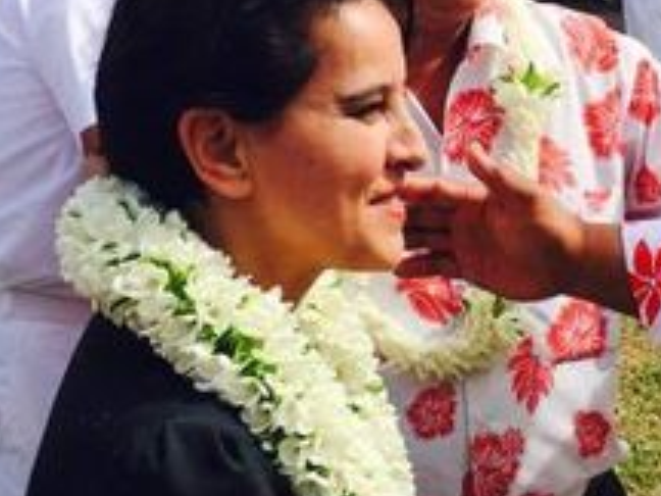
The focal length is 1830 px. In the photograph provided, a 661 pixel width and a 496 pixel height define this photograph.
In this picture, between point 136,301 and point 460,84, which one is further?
point 460,84

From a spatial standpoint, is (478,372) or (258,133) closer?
(258,133)

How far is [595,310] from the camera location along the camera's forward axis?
2.77 m

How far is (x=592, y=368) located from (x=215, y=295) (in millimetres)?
936

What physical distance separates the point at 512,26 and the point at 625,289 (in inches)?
24.2

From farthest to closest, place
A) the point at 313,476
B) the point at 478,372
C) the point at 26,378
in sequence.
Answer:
the point at 26,378
the point at 478,372
the point at 313,476

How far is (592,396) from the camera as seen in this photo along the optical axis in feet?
9.08

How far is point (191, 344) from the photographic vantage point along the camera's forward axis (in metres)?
1.96

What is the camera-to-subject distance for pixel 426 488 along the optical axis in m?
2.68

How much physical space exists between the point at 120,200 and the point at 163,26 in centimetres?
23

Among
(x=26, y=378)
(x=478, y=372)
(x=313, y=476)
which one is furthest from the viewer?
(x=26, y=378)

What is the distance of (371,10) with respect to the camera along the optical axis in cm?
210

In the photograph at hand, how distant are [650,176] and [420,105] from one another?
1.25ft

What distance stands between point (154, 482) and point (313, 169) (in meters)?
0.44

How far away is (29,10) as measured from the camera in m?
3.31

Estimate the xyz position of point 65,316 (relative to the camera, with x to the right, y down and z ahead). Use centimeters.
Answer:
(-47, 12, 335)

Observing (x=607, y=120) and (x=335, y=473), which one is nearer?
(x=335, y=473)

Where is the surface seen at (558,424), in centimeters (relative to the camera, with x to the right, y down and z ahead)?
(34, 26, 272)

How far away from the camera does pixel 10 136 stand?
131 inches

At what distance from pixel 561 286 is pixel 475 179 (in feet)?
0.78

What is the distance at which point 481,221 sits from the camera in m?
2.44

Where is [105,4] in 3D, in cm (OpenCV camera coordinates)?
(-40, -43, 330)

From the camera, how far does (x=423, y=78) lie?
285 cm
